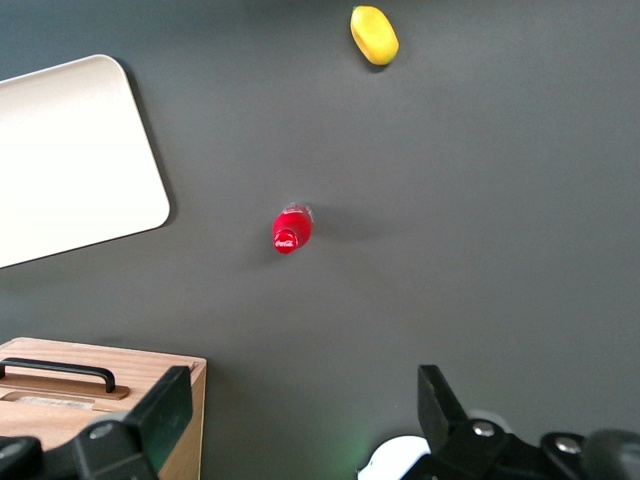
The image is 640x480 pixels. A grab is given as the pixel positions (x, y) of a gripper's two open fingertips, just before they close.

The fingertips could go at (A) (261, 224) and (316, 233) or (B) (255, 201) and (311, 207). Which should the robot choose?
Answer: A

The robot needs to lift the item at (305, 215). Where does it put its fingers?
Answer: [[261, 236], [315, 238]]

